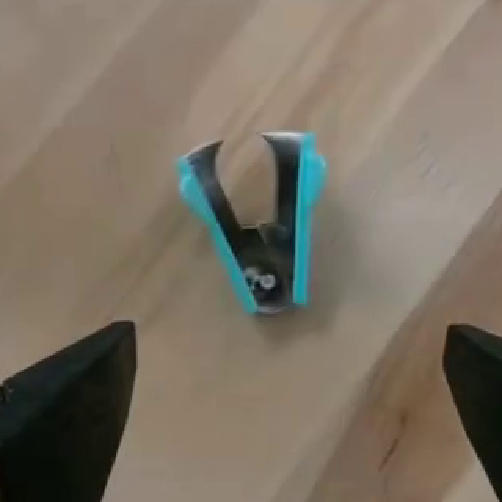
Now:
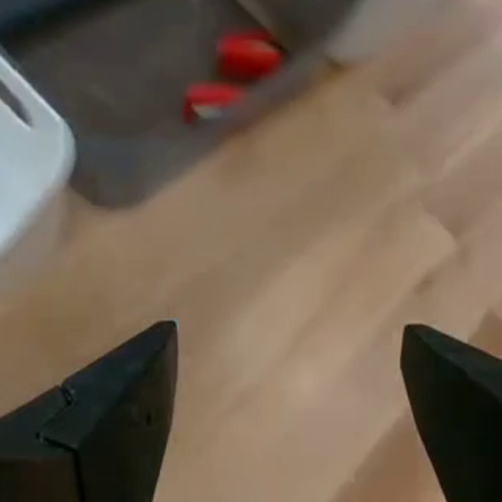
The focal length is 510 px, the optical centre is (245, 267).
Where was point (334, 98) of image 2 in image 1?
out of view
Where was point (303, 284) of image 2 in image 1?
[279, 41]
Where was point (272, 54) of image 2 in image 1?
out of view
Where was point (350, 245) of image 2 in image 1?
out of view
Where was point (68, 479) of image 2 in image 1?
on the gripper
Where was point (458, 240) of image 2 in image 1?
out of view
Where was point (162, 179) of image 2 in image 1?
out of view
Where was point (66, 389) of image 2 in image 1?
on the gripper
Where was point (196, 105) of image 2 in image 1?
out of view
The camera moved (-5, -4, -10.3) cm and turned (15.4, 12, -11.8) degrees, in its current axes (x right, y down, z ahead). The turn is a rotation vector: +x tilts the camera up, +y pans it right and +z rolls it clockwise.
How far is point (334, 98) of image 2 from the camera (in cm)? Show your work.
In image 1: out of view, so can't triangulate
Depth ≈ 34.8 cm
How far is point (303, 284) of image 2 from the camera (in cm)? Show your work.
In image 1: (279, 41)
Lens distortion: small
Without the rotation = (279, 41) rotated by (-15.4, -12, 11.8) degrees = (202, 190)
Disparity in x = 202 − 303 = -101 px
Pixels from centre = 202 − 245 = -43 px
Depth = (focal length × move right − pixels from centre × move ahead) ÷ disparity = (510 × (-5) − (-43) × (-10.3)) ÷ (-101) = (-2550 − 442.9) ÷ (-101) = -2992.9 ÷ (-101) = 29.6 cm
